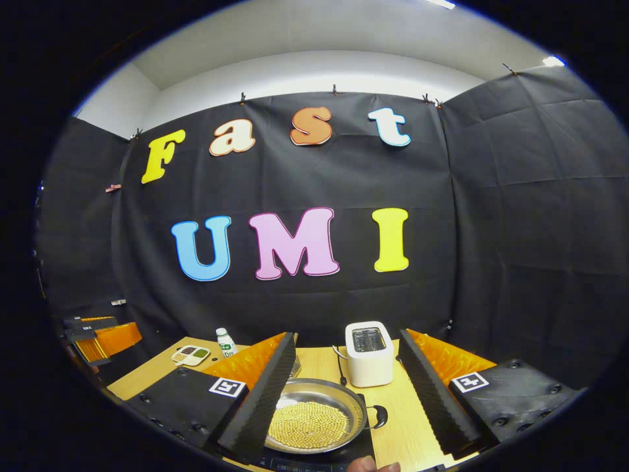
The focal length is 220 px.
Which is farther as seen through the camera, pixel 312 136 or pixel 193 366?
pixel 312 136

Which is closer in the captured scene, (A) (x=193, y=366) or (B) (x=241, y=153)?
(A) (x=193, y=366)

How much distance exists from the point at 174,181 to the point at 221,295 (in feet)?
2.335

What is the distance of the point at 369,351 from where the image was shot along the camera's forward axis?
1.579ft

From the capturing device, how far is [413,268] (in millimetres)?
930

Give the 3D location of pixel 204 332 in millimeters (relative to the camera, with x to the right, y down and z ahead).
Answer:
(-603, 559, 891)

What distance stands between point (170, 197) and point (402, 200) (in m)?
1.187

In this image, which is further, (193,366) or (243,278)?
(243,278)

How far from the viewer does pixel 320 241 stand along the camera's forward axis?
95.2 centimetres

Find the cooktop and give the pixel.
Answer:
(316, 460)

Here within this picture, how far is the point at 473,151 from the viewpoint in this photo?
2.583 feet

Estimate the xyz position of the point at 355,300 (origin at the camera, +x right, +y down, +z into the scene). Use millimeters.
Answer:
(186, 343, 933)

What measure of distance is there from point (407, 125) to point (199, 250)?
1.331 metres

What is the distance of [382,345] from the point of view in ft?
1.633

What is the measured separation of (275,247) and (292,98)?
98.6 centimetres

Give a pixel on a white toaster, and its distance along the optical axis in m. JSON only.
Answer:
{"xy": [369, 354], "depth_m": 0.463}

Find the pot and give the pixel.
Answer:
(316,419)

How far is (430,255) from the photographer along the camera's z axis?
93.0 cm

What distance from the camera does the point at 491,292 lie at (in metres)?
0.697

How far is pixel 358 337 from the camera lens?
1.874 ft
